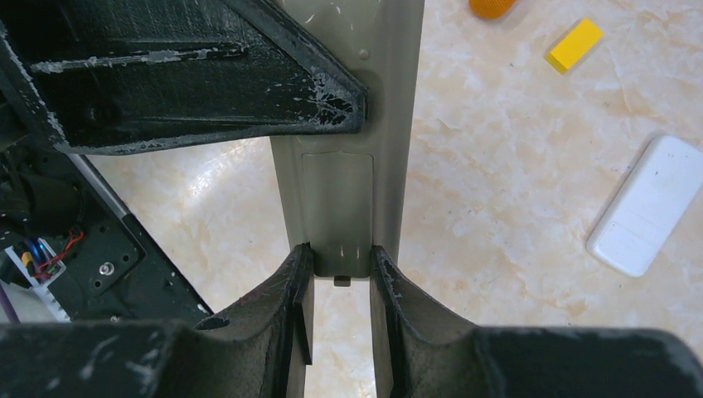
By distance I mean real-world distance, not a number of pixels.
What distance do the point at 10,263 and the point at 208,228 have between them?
224 millimetres

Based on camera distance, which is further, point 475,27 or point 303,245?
point 475,27

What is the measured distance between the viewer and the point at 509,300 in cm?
35.1

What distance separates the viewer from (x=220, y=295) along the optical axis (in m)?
0.371

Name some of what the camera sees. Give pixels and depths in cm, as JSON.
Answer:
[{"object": "white slim remote-like slab", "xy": [647, 205], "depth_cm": 33.1}, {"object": "yellow block", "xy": [575, 44], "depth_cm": 34.7}]

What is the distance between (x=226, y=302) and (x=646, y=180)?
0.426m

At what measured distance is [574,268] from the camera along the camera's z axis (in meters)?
0.348

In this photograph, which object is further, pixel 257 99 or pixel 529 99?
pixel 529 99

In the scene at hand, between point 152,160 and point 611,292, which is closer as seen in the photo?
point 611,292

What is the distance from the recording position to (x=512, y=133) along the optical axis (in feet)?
1.175

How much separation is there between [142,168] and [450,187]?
1.069 ft

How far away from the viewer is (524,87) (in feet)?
1.180

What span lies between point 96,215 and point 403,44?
1.310 ft

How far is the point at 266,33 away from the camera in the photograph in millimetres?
84

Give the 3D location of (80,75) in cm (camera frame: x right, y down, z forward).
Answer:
(-6.8, -3.2, 8.9)

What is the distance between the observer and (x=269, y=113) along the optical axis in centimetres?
9.7

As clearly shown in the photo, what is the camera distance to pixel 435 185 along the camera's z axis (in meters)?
0.361

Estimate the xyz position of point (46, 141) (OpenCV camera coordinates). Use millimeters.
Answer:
(-79, -16, 92)
